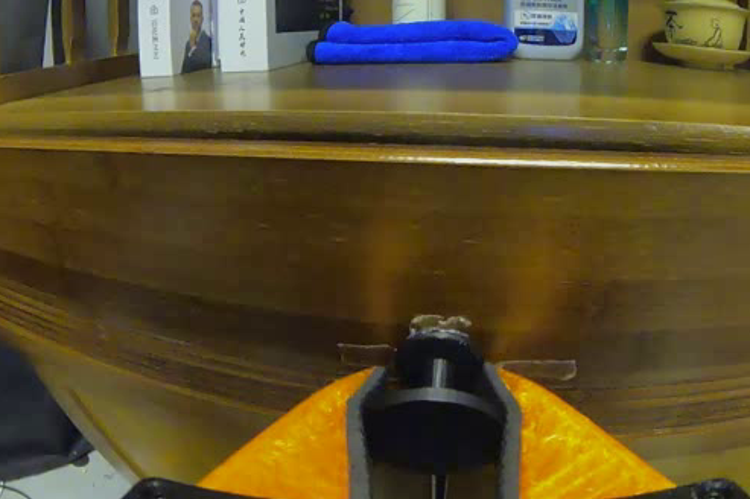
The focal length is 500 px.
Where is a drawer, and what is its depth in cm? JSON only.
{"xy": [479, 265], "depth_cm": 14.0}
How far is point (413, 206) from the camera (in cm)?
13.6
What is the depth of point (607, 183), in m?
0.128
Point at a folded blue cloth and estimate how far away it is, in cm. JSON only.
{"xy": [414, 43], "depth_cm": 31.4}
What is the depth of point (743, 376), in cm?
14.7
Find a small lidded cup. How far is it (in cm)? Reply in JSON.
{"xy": [706, 22], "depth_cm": 34.5}
